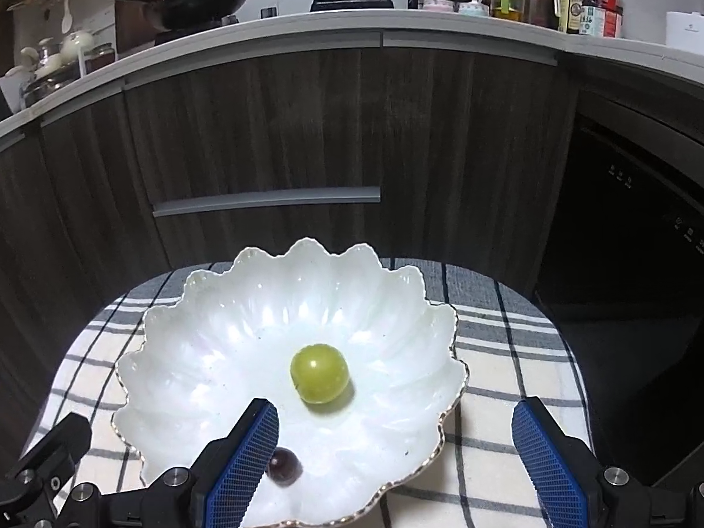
the green fruit at column 319, row 367 physical width (centimeters): 4.4
measured depth of the green fruit at column 319, row 367 (centimeters): 26.8
the dark grape at column 283, row 468 distance from lens (centimeters): 22.9
